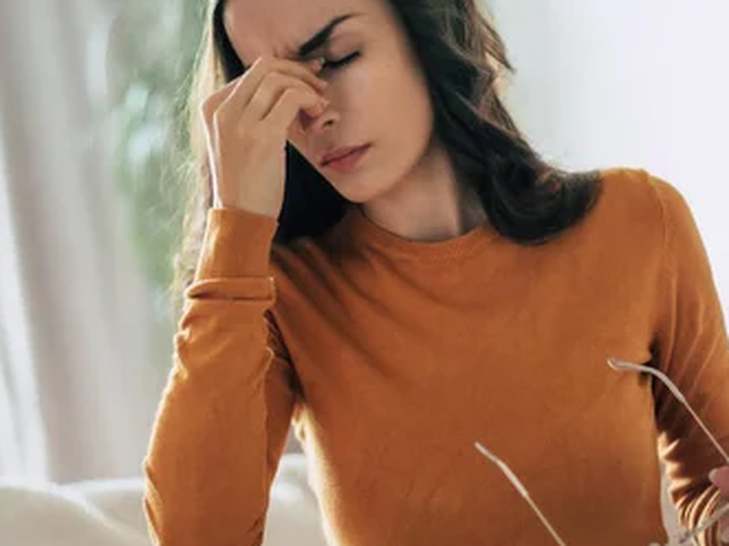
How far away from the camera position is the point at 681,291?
1.21m

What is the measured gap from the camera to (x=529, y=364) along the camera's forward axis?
115 centimetres

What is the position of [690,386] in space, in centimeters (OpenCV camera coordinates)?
(28, 10, 122)

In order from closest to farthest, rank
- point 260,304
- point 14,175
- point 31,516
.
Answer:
point 260,304 → point 31,516 → point 14,175

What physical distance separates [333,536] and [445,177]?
0.33 metres

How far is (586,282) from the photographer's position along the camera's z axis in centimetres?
119

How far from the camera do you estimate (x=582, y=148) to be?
283 centimetres

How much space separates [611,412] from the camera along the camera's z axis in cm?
115

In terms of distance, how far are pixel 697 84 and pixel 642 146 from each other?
0.78 feet

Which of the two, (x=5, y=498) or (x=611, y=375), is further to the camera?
(x=5, y=498)

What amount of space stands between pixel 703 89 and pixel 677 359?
125 cm

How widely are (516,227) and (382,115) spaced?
153 millimetres

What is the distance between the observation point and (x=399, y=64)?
119 cm

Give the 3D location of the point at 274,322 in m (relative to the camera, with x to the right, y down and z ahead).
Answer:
(-0.08, 0.04, 1.21)

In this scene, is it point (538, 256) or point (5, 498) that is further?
point (5, 498)

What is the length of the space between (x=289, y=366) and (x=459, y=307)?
0.16 meters

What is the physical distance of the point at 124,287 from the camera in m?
3.73

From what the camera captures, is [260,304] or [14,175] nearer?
[260,304]

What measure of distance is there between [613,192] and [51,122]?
8.59 feet

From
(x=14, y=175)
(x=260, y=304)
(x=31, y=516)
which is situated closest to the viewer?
(x=260, y=304)

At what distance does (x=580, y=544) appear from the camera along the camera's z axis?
3.73 ft

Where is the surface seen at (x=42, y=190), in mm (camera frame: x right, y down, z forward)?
(-854, -219, 3634)

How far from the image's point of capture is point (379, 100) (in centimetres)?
116
